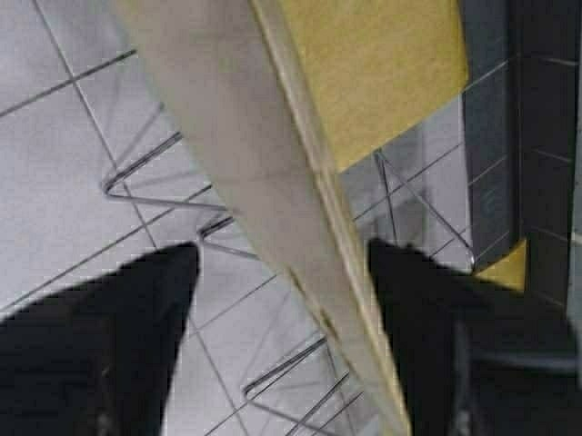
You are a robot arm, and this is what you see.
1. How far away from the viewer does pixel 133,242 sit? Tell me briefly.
That's 1113 millimetres.
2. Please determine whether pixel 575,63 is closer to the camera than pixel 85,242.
No.
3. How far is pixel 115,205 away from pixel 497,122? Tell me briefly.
Somewhere around 972 millimetres.
